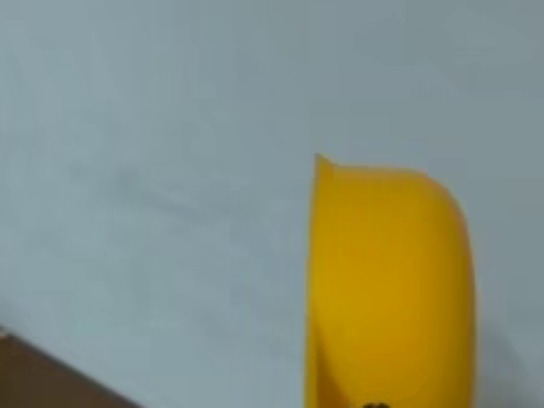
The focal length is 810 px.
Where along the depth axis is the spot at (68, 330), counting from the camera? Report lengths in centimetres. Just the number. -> 49
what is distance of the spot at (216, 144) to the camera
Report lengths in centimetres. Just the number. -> 37
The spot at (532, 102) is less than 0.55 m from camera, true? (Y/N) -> Y
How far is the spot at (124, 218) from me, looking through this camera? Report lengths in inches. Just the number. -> 17
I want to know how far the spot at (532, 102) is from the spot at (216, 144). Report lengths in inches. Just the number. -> 6
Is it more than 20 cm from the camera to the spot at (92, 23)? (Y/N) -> Y
